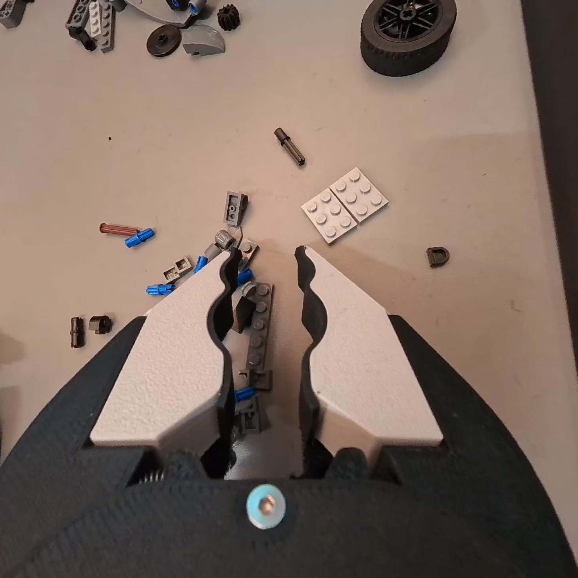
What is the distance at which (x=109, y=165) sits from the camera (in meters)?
0.190

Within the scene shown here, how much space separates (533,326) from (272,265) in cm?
10.9

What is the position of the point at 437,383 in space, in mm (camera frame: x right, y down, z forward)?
(34, 22, 76)

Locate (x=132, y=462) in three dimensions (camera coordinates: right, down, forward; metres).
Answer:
(-0.029, 0.032, 0.057)

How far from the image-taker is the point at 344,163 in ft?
0.528

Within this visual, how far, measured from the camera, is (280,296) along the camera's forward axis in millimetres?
152

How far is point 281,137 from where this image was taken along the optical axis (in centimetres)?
16.4

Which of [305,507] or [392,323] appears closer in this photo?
[305,507]

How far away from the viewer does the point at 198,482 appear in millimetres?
52

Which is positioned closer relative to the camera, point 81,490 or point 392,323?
point 81,490

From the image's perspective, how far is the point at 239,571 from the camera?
0.043m

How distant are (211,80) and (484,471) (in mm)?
220

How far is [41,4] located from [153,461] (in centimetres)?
35.7

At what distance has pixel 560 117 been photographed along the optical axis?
0.137 metres

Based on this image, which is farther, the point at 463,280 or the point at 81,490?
the point at 463,280

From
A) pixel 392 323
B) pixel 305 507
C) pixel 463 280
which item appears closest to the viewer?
pixel 305 507

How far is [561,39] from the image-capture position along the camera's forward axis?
141 mm

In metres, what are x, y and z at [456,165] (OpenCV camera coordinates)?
(0.076, -0.057, 0.150)

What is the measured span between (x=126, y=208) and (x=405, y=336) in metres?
0.167

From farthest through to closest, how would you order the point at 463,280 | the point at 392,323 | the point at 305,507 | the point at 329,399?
1. the point at 463,280
2. the point at 392,323
3. the point at 329,399
4. the point at 305,507

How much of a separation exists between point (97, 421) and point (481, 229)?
0.505ft

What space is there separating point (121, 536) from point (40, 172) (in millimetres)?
236

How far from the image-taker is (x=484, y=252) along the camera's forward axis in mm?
140
